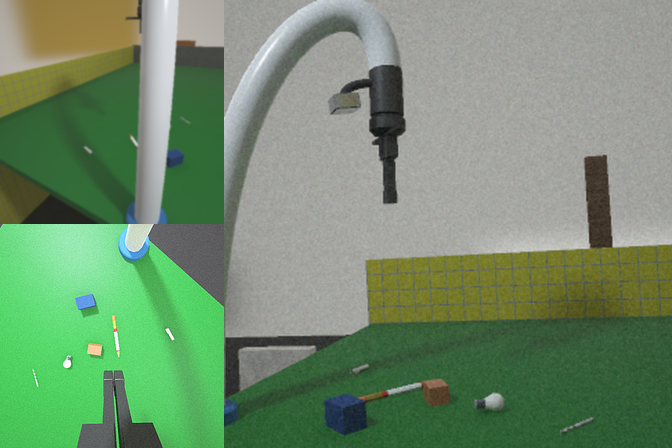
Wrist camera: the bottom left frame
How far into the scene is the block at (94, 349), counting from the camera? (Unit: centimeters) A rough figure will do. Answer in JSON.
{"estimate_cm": 44}
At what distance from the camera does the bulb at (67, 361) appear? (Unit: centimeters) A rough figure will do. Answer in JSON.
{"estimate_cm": 45}
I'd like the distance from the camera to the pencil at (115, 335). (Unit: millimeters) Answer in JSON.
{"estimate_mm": 450}
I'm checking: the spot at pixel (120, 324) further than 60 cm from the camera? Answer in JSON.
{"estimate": false}
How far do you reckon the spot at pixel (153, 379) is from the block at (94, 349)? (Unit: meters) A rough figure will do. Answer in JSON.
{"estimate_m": 0.23}
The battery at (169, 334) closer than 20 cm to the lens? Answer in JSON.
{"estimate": false}
